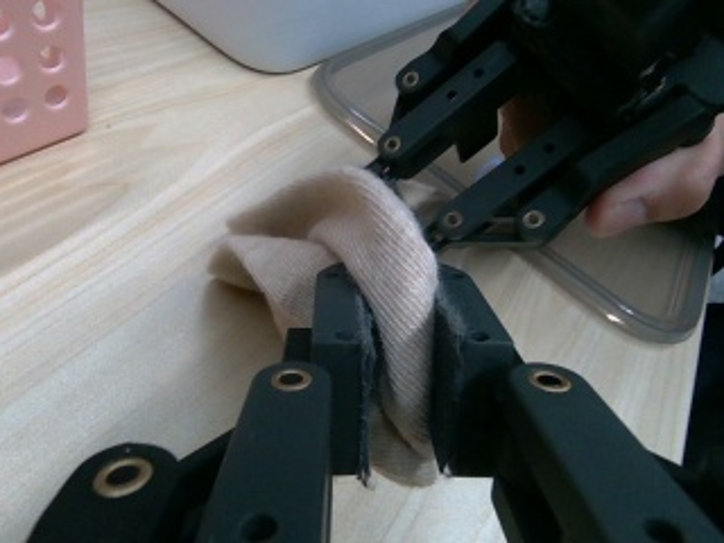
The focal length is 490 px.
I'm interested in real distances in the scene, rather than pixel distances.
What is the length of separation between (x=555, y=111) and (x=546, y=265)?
3.55 inches

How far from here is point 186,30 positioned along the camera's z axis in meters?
0.26

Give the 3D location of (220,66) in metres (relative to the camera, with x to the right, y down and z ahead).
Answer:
(-0.074, -0.107, 0.253)

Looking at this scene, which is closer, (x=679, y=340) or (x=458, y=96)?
(x=458, y=96)

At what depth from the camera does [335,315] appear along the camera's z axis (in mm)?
86

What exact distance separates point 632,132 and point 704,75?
0.080 ft

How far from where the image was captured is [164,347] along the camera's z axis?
15.6 centimetres

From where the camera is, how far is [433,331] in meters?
0.09

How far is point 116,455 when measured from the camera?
5.9 cm

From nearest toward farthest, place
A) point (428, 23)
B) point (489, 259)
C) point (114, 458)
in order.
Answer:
point (114, 458) → point (489, 259) → point (428, 23)

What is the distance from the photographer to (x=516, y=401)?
0.227ft

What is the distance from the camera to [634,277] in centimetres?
25.8

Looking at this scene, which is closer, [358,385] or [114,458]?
[114,458]

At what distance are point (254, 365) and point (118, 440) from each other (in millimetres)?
46

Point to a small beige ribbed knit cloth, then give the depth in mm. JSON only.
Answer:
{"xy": [365, 247], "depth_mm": 97}

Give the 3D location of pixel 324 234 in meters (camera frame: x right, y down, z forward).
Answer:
(-0.009, -0.009, 0.117)

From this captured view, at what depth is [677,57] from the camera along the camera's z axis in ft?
0.47

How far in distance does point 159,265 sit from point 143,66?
11.9 centimetres
